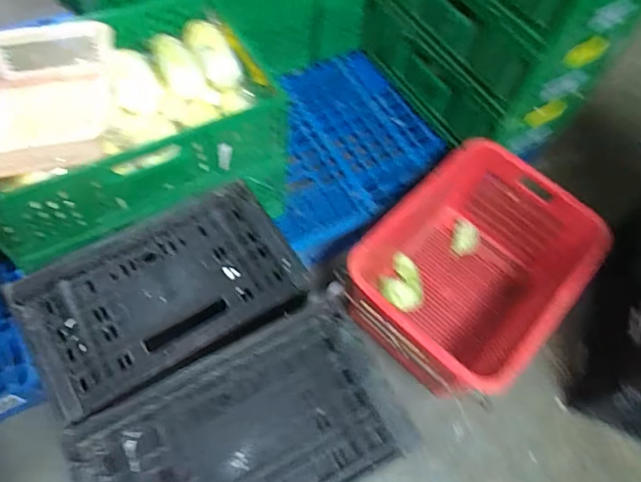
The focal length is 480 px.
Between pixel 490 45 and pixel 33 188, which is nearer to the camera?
pixel 33 188

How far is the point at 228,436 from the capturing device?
59.9cm

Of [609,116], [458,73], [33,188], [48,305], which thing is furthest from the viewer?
[609,116]

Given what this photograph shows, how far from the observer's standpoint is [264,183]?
3.585 ft

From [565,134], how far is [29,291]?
167.1 centimetres

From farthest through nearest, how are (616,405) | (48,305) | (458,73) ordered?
(458,73), (616,405), (48,305)

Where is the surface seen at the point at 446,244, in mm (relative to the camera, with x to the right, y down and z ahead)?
(390, 12, 1489)

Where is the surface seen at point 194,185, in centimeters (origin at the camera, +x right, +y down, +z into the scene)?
(-26.7, -11.7, 101.2)

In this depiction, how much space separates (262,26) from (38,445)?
3.845ft

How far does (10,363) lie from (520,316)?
1.25m

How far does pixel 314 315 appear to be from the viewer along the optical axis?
2.177ft

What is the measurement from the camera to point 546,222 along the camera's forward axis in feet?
4.40

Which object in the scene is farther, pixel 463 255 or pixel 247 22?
pixel 463 255

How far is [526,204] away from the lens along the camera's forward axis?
4.446ft

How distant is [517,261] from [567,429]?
0.47 metres

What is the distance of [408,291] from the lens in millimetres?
1355

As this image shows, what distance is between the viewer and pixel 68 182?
32.02 inches

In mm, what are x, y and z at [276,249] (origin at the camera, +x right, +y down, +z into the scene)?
(-71, 14, 761)

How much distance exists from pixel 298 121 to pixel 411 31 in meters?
0.42

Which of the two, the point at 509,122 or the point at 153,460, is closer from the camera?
the point at 153,460

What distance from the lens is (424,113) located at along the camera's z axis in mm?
1493

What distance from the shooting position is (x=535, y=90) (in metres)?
1.26

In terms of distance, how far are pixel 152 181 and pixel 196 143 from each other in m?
0.13
